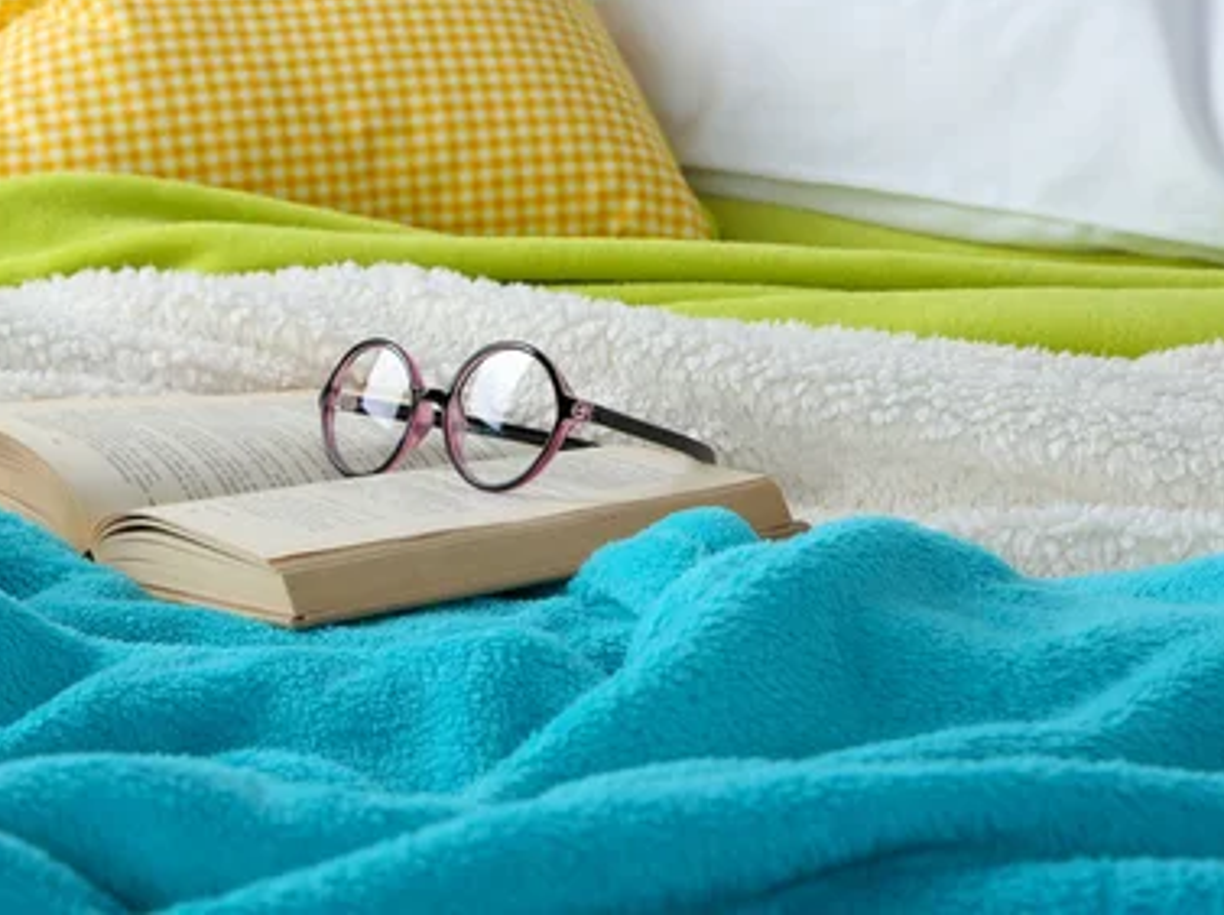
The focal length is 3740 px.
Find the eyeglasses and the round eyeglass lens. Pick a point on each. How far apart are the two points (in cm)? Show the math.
Eyeglasses: at (472, 413), depth ≈ 127.3 cm
Round eyeglass lens: at (504, 416), depth ≈ 126.6 cm
Difference across the image ≈ 1.1 cm
Depth difference = 127.3 − 126.6 = 0.7 cm
Distance = √(difference across the image² + depth difference²) = √(1.1² + 0.7²) = 1.3 cm
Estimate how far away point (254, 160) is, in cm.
169.4
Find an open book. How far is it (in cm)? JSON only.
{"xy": [297, 504], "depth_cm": 118.0}
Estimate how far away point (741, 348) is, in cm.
131.6
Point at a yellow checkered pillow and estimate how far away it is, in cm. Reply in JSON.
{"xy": [271, 11], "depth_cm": 172.9}
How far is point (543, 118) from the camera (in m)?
1.72
